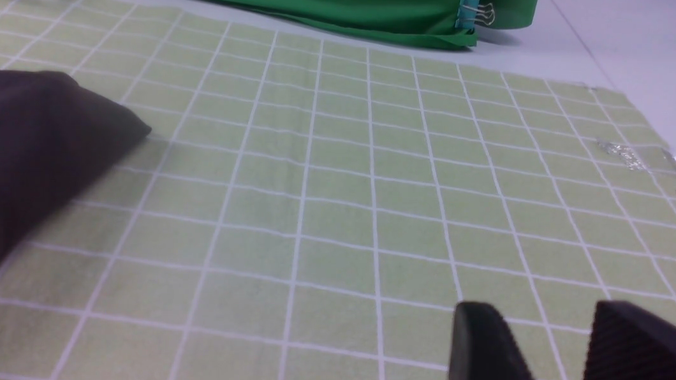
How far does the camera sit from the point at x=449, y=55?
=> Close to 63.2 cm.
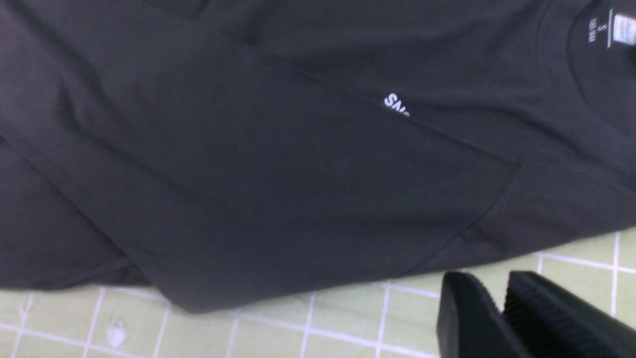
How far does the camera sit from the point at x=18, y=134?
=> Close to 34.2 cm.
